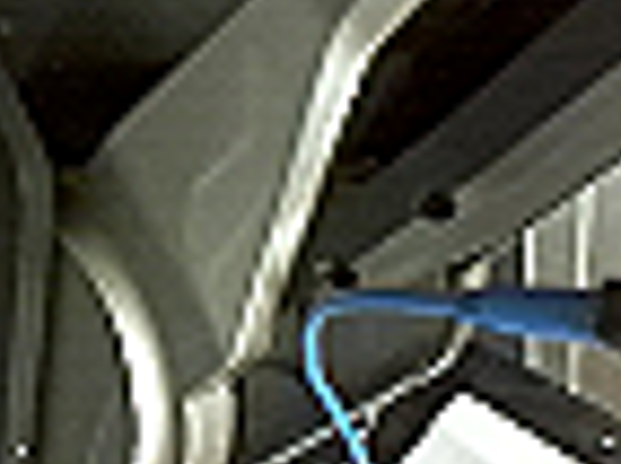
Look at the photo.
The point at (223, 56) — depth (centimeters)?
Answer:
about 20.3 cm
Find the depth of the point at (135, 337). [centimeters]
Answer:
about 22.1 cm
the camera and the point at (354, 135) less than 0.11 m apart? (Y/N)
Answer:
N
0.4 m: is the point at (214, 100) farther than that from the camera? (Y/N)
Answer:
N
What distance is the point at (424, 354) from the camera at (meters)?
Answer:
about 0.332 m
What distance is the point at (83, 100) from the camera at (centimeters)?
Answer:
about 30.6 cm
